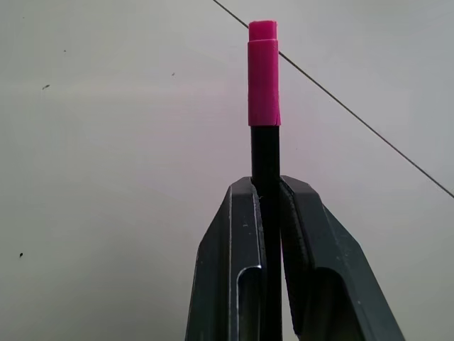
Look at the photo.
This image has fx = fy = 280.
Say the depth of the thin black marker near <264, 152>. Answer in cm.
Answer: 8.8 centimeters
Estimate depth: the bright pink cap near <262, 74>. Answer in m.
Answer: 0.086 meters
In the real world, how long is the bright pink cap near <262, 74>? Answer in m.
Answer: 0.032 meters
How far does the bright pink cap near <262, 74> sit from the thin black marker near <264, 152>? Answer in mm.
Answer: 24 millimeters
